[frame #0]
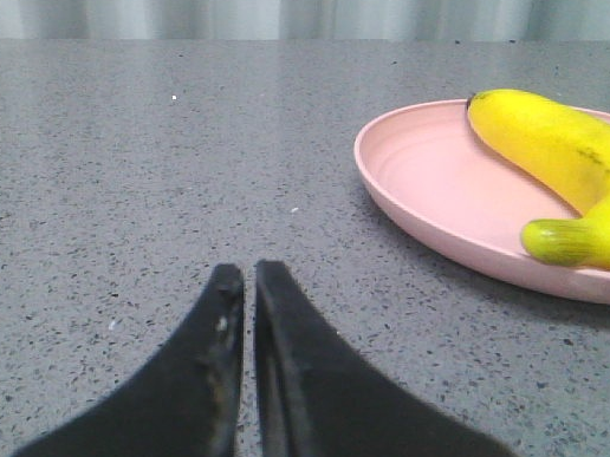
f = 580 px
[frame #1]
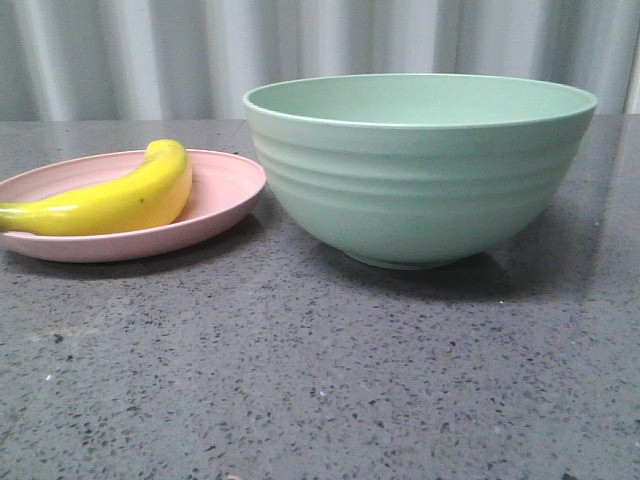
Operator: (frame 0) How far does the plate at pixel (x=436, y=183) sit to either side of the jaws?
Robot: 0.115 metres to the right
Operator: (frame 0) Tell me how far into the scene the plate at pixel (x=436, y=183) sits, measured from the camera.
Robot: 0.344 metres
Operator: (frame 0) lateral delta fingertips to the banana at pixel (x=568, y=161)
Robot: 0.166 metres to the right
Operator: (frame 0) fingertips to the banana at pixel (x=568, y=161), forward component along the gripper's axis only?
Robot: 0.182 metres
